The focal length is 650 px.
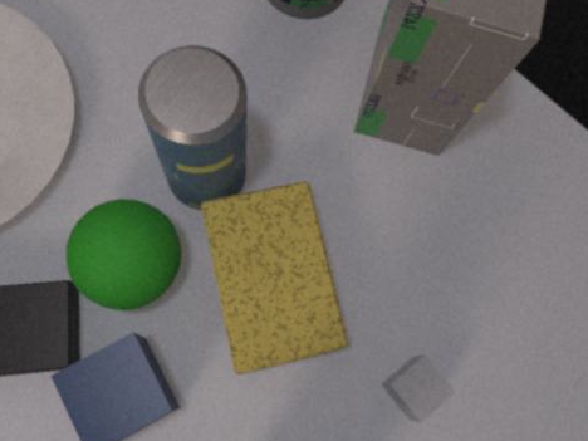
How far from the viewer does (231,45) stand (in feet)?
1.55

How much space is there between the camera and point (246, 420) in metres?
0.41

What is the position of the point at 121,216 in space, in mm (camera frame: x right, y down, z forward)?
(-98, -2, 373)

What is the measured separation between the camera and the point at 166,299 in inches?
16.75

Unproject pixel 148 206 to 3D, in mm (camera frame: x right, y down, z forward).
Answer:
(-86, -8, 390)

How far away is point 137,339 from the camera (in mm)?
373

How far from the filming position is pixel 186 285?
1.406ft

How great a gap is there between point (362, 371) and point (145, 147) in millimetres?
209

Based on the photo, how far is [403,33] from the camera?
12.93 inches

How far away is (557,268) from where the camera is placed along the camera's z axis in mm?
451

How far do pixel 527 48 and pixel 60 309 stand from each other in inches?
11.72

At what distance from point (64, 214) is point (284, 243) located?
149 mm

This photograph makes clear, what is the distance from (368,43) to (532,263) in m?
0.20

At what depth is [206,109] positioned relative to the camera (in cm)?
31.6

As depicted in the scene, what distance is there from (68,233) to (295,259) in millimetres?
152

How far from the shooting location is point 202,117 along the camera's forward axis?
315 mm

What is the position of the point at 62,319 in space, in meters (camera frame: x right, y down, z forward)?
(-0.137, 0.058, 0.392)
